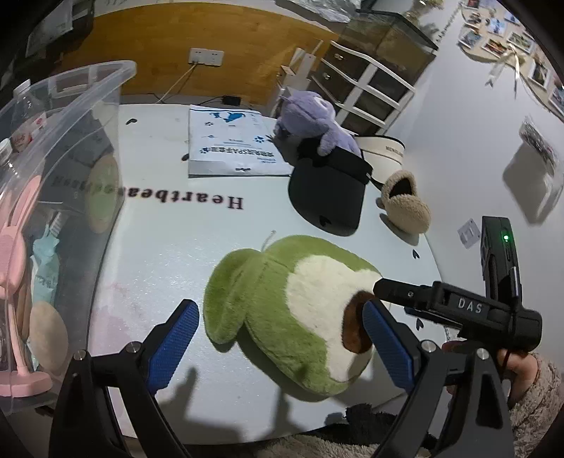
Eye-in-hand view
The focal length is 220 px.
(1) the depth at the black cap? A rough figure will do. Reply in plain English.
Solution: In this image, the depth of the black cap is roughly 15 in.
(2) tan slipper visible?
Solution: Yes
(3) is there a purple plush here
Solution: Yes
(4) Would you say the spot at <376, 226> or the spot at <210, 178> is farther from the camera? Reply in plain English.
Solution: Between the spot at <376, 226> and the spot at <210, 178>, the object deeper in the scene is the spot at <376, 226>.
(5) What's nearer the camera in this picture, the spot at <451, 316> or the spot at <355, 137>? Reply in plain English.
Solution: Of the spot at <451, 316> and the spot at <355, 137>, the one in front from the camera's view is the spot at <451, 316>.
